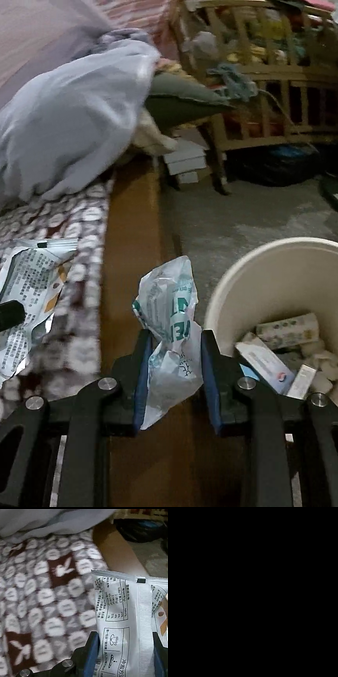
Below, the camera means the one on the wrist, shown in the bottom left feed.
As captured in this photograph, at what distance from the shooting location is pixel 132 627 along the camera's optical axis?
97 mm

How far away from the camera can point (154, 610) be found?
0.407 ft

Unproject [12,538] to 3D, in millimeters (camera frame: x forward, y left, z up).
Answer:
(304, 177, 126)

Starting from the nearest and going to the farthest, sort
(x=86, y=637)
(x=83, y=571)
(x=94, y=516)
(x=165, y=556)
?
(x=86, y=637), (x=83, y=571), (x=94, y=516), (x=165, y=556)

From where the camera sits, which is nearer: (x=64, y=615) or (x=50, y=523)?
(x=64, y=615)

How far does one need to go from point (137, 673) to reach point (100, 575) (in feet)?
0.292

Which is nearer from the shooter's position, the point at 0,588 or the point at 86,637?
the point at 86,637

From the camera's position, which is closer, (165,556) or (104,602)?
(104,602)

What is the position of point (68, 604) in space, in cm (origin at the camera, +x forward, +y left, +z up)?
(20.9, 2.2, -1.6)

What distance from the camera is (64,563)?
0.801ft

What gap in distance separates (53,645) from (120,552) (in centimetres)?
20.3

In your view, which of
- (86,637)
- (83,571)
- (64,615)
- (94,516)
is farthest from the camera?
(94,516)

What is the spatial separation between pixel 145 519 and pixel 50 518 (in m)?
0.873

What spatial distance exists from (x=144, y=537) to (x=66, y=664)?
3.564ft

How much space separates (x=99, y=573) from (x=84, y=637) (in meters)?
0.083

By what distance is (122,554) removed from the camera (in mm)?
267

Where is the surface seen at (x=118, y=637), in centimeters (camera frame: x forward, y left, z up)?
(10.0, -2.4, -3.2)

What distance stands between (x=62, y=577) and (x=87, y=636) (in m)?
0.102

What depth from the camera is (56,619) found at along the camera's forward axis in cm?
19.5

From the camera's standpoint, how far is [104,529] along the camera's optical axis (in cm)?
31.9

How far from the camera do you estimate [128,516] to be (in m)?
0.848

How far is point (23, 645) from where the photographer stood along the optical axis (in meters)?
0.183

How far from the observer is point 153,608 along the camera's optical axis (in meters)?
0.124
